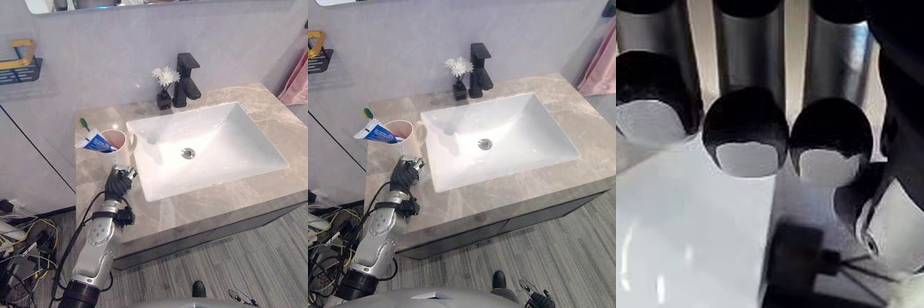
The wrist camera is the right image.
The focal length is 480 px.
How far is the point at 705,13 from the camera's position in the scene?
0.133m

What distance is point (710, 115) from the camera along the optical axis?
0.120 metres

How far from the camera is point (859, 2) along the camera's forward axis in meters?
0.105

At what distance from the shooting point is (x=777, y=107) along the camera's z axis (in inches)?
4.77

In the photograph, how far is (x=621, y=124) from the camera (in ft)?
0.372

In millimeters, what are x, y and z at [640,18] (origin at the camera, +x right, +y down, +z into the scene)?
(-26, -28, 106)

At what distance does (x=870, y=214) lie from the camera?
0.117 metres

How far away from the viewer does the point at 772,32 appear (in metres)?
0.114

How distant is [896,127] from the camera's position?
0.098 meters

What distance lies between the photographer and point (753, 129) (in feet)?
0.378
